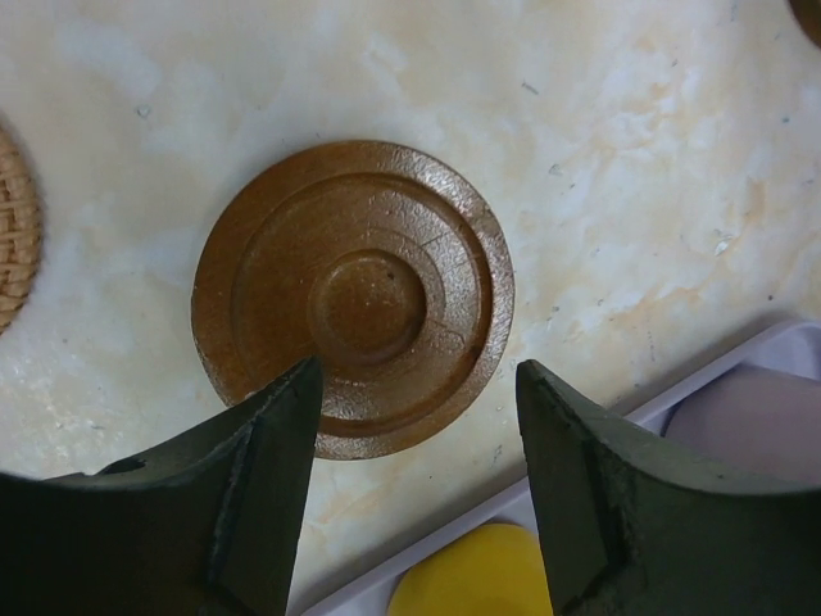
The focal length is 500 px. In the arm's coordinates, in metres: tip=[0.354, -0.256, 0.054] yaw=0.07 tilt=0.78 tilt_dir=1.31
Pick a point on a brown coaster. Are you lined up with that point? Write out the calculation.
Brown coaster: pixel (361, 257)
Going straight down, the gripper lands at: (395, 351)
Gap right in the picture ≈ -0.011 m
Gap up in the picture ≈ 0.033 m
Picture right, in the arm's axes = (cos(yaw), sin(yaw)) = (cos(0.07), sin(0.07)) = (0.998, 0.070)
Picture up, in the arm's axes = (-sin(yaw), cos(yaw)) = (-0.070, 0.998)
Move = gap right × picture right + gap up × picture up = -0.011 × (0.998, 0.070) + 0.033 × (-0.070, 0.998) = (-0.013, 0.032) m
New position = tip + move = (0.354, -0.256) + (-0.013, 0.032) = (0.341, -0.224) m
Length of the move = √((-0.013)² + 0.032²) = 0.035 m
Lined up (within 0.02 m)? 0.035 ≥ 0.02, so no
